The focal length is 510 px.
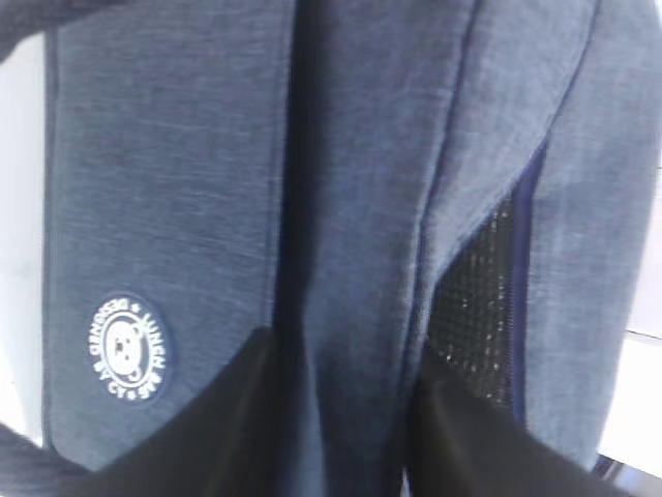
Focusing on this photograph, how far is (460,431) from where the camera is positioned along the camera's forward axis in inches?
2.64
